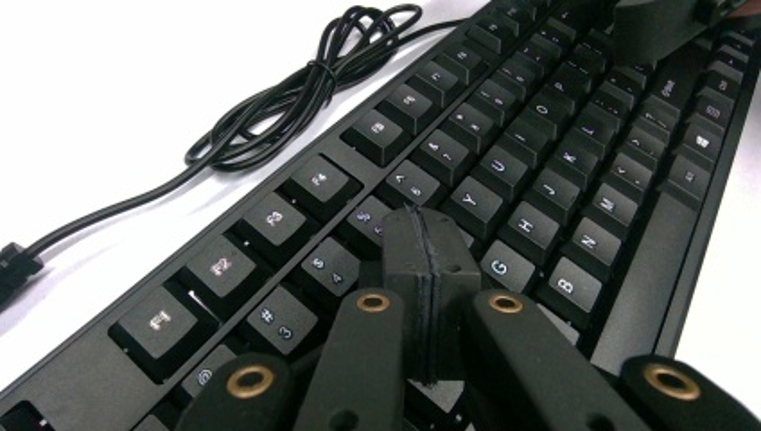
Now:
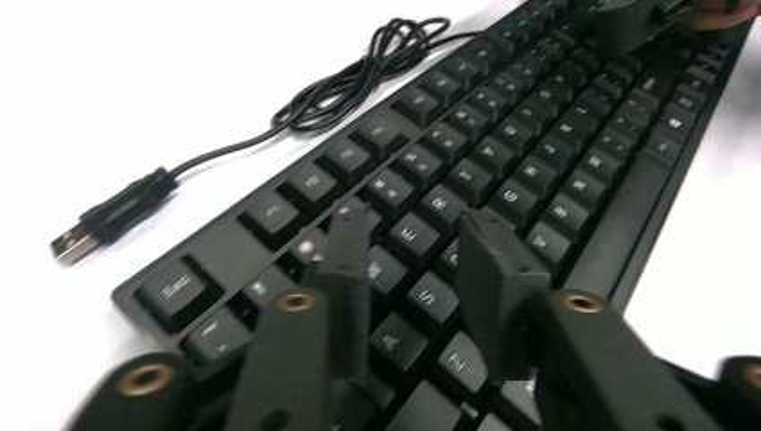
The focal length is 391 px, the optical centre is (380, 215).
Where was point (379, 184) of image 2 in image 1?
[318, 262]
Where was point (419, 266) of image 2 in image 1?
hidden
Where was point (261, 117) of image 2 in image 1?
[174, 150]
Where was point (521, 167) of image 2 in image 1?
[514, 220]
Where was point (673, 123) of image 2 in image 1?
[700, 141]
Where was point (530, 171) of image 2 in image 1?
[525, 225]
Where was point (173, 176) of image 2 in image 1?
[32, 254]
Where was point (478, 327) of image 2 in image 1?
on the gripper
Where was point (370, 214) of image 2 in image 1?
[303, 311]
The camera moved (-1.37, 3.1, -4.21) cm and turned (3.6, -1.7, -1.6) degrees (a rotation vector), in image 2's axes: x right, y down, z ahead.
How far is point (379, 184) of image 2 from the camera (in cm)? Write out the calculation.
In image 1: (318, 262)
Lens distortion: small
Corrected for the turn = (318, 262) rotated by (-3.6, 1.7, 1.6) degrees = (328, 285)
Shift in y = 285 - 184 = 101 px
Pixels from centre = 285 - 215 = 70 px
Depth = (focal length * move down - pixels from centre * move ahead) / shift = (391 * 3.1 - 70 * (-4.21)) / 101 = (1212.1 - (-294.7)) / 101 = 1506.8 / 101 = 14.9 cm
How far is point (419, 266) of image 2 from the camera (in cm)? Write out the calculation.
In image 1: hidden, so can't triangulate
Depth by eye ~ 13.5 cm
